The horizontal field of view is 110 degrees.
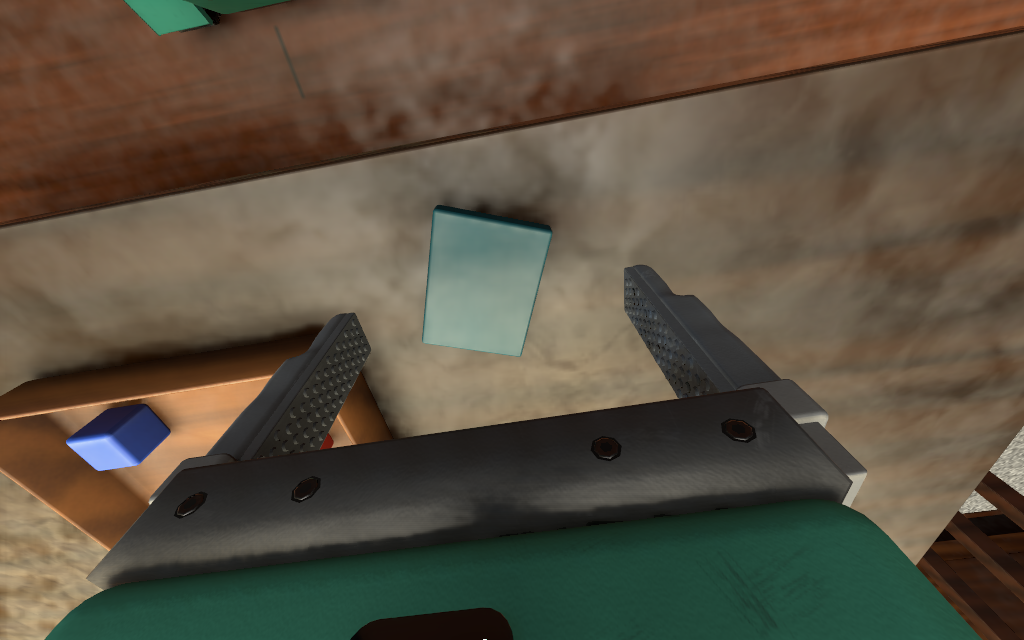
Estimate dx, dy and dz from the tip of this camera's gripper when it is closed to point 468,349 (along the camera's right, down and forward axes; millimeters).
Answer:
(-18, 22, 69)

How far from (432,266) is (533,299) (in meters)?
0.06

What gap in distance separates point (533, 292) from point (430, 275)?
5.7 centimetres

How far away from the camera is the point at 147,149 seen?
846 millimetres

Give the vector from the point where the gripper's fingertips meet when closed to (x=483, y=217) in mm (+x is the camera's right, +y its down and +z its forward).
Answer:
(-6, -48, 30)

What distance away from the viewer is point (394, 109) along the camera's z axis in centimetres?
81.9

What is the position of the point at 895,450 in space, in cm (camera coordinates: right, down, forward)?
(31.7, 10.8, 29.9)

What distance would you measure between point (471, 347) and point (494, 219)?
0.259 feet

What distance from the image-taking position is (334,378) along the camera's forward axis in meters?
0.13

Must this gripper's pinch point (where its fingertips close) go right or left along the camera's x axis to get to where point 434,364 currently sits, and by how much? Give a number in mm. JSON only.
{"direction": "left", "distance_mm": 43}

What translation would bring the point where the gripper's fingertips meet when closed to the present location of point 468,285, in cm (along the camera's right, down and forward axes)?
(-1.5, -1.5, 4.7)

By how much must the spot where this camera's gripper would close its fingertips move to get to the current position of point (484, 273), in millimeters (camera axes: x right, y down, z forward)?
(-6, -21, 44)

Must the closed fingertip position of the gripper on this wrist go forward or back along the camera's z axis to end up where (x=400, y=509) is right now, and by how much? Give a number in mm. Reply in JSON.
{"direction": "back", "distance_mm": 98}

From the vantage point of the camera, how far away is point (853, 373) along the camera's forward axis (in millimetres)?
255

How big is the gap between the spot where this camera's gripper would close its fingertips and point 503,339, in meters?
0.07

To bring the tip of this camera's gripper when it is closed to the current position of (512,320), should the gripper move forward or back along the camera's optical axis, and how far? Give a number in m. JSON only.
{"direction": "forward", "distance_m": 0.060}

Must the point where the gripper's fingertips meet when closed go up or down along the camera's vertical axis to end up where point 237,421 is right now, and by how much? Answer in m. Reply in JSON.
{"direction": "down", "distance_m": 0.032}

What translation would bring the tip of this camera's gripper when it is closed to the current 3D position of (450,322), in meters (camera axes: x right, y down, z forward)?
(-0.027, 0.005, 0.059)

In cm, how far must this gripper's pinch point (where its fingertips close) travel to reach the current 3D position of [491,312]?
5.7

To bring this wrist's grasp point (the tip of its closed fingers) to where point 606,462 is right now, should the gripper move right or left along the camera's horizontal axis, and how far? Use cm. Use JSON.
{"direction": "right", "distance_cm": 2.3}
